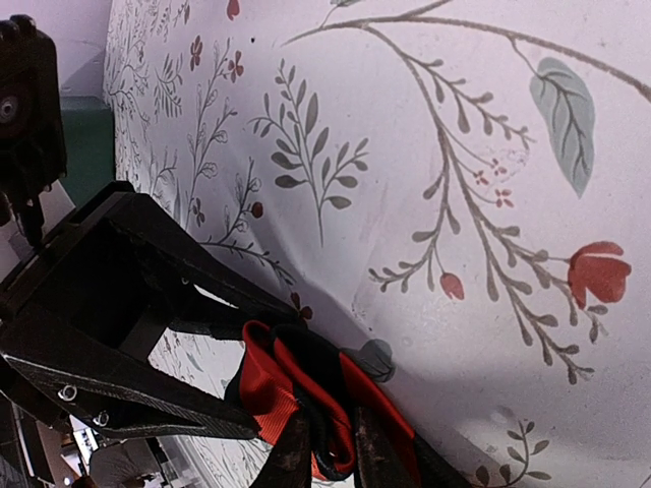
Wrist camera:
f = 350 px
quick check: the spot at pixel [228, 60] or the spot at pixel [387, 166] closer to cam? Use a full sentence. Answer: Of the spot at pixel [228, 60] and the spot at pixel [387, 166], the shallower in depth is the spot at pixel [387, 166].
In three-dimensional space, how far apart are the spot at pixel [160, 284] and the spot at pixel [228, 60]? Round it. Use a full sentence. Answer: The Euclidean distance from the spot at pixel [160, 284] to the spot at pixel [228, 60] measures 9 cm.
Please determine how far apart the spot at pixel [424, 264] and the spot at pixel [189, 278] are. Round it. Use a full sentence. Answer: The distance from the spot at pixel [424, 264] to the spot at pixel [189, 278] is 8 cm.
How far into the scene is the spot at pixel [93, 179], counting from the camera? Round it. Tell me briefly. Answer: The depth of the spot at pixel [93, 179] is 33 cm.
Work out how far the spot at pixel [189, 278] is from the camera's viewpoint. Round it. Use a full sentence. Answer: The spot at pixel [189, 278] lies at roughly 11 cm from the camera.
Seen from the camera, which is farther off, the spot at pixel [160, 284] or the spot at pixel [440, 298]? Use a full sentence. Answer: Depth comparison of the spot at pixel [160, 284] and the spot at pixel [440, 298]: the farther is the spot at pixel [160, 284].
